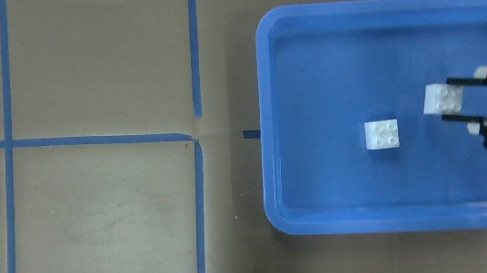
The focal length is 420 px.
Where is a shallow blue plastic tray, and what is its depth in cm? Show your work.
Location: (342, 65)
Endpoints: (372, 0), (382, 231)
Size in pixels = sqrt((382 - 372)^2 + (231 - 0)^2) = 231 px
True size ≈ 26.9 cm
Depth = focal length * true size / size in pixels = 420 * 26.9 / 231 = 48.9 cm
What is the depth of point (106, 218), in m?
0.532
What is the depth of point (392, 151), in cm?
51.7
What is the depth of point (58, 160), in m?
0.534
